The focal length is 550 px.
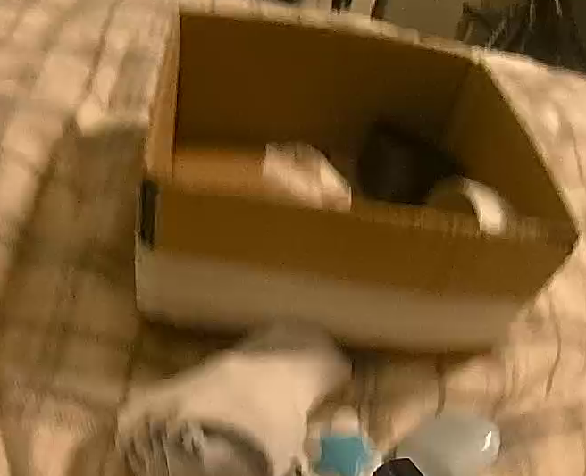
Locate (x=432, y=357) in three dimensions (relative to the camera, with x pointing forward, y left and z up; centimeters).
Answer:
(30.0, -8.1, -6.4)

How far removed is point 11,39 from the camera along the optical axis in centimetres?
39.9

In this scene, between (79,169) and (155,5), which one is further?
(155,5)

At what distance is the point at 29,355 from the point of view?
0.252 metres

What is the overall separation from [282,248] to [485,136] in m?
0.185

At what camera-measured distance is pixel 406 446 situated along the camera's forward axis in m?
0.262

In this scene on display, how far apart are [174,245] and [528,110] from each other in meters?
0.403

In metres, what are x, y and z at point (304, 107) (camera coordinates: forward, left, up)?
(0.381, -0.010, 0.091)

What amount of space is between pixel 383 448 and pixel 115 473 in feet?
0.438

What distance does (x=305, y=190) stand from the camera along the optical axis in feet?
1.028

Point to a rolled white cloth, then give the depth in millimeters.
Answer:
(235, 418), 196 millimeters

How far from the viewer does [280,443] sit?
19.9cm

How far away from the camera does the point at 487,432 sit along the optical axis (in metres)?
0.258

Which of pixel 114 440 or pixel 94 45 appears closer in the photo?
pixel 114 440

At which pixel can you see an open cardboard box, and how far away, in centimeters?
(342, 239), 22.8 centimeters

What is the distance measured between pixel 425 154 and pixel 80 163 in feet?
0.755

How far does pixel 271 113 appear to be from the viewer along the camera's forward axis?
38.2 centimetres

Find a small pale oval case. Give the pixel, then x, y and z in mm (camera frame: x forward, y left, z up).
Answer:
[454,445], at (253, -85, -98)

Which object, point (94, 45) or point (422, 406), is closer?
point (422, 406)

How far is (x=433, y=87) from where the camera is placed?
1.238 ft
